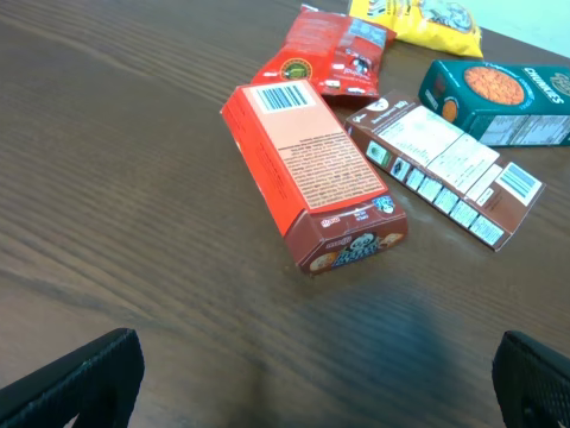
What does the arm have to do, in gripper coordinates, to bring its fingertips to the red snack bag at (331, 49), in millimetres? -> right: 15mm / up: 53mm / forward: 316mm
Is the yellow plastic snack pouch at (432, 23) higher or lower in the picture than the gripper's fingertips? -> higher
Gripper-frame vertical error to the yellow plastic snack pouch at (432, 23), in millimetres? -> up: 76mm
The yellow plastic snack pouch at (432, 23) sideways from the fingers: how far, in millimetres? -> right: 132mm
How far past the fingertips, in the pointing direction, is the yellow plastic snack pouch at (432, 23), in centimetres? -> 41.3cm
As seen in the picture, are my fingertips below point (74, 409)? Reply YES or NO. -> NO
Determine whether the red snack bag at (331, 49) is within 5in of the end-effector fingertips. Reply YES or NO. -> NO
